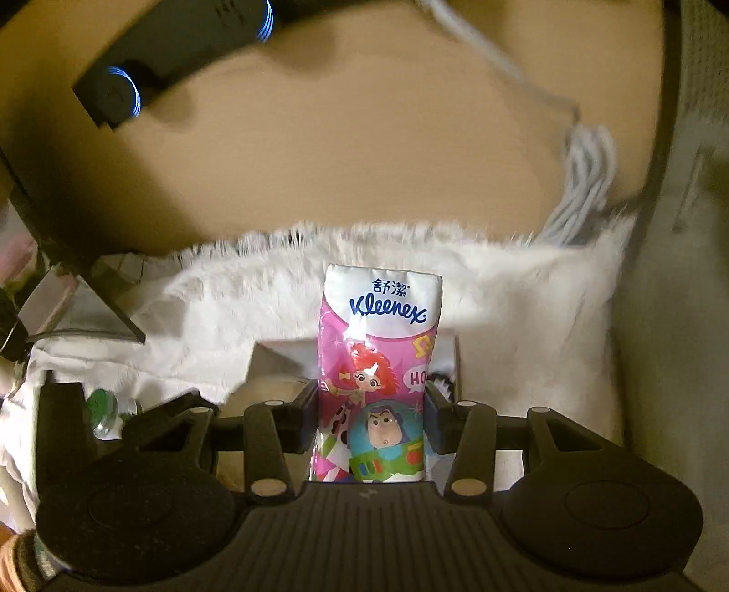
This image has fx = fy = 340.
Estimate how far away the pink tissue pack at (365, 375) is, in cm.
11.9
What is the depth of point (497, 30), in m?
0.17
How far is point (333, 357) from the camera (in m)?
0.12
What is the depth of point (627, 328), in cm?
23.0
